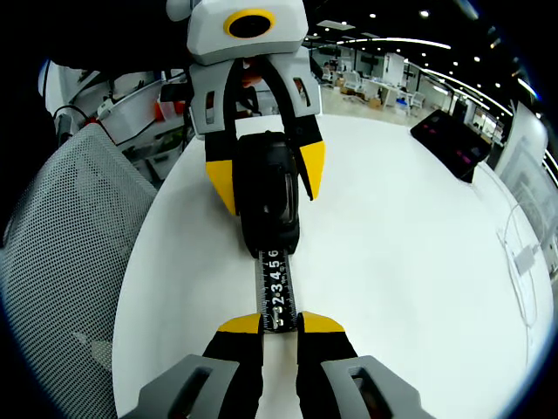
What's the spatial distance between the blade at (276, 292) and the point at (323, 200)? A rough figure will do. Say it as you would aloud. Thirteen centimetres.
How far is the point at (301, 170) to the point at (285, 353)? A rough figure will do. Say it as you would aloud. Fourteen centimetres.
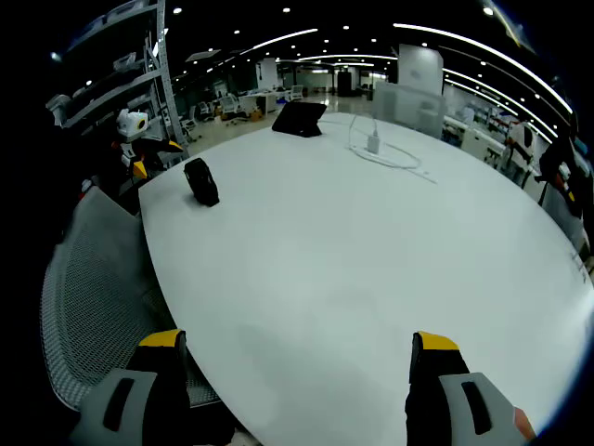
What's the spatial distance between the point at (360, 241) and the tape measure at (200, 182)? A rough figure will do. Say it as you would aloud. Thirty-two centimetres.
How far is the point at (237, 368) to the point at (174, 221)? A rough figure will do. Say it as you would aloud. Thirty-one centimetres.
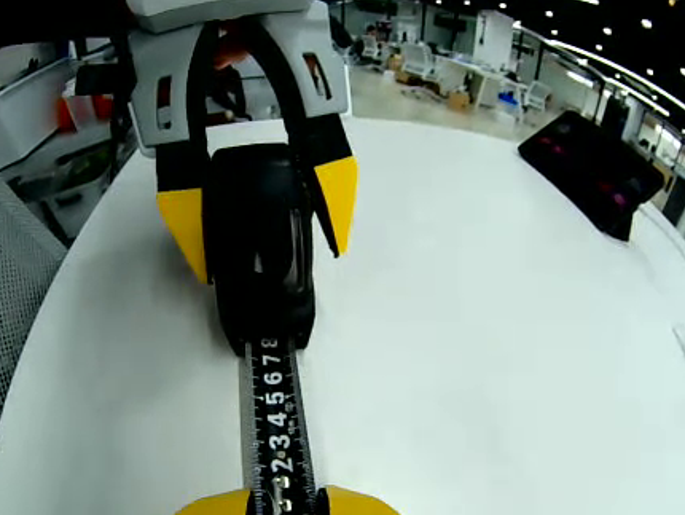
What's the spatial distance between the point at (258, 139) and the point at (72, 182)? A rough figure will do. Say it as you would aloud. One hundred twenty centimetres.
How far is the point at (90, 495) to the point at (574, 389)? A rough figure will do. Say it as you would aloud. Twenty-seven centimetres.
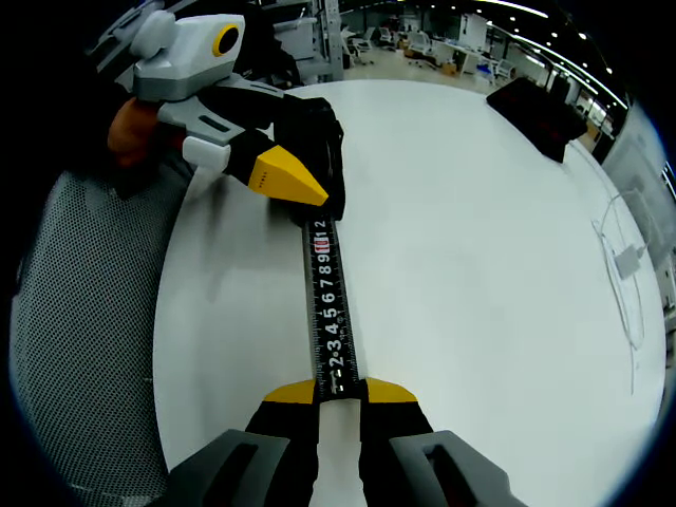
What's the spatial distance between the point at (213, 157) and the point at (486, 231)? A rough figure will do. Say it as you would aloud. Twenty-two centimetres.
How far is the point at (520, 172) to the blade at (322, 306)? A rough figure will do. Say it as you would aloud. Thirty centimetres.
